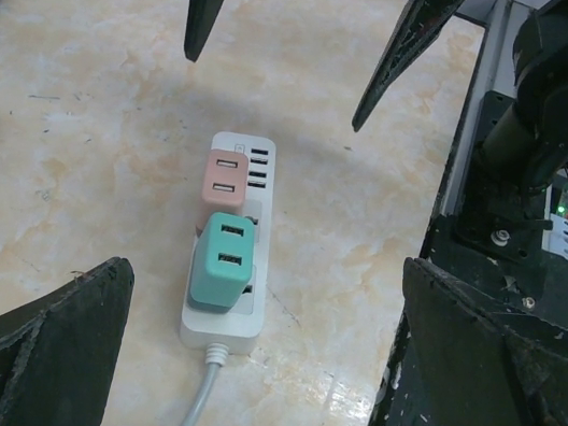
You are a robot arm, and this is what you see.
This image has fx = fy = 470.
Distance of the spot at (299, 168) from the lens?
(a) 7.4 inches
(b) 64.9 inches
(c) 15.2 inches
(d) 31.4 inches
c
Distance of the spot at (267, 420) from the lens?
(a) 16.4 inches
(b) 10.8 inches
b
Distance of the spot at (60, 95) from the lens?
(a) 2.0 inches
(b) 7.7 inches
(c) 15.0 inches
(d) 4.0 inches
c
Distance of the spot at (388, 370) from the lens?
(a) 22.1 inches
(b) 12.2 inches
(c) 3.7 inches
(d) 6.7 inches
b
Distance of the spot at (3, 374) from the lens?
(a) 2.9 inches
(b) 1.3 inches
a
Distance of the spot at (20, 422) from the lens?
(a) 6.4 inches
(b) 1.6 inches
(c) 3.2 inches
c
